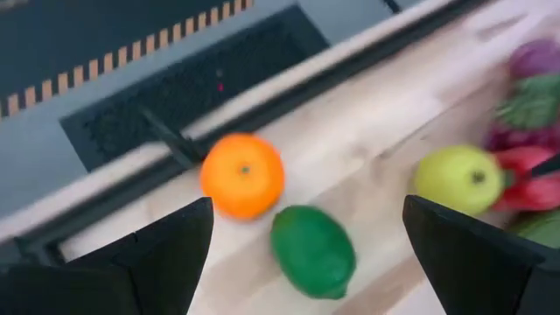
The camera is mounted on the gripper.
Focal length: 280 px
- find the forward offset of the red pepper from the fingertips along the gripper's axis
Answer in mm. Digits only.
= 149
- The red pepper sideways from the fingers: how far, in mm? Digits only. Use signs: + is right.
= 231
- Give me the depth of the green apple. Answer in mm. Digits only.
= 259
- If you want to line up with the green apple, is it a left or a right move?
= right
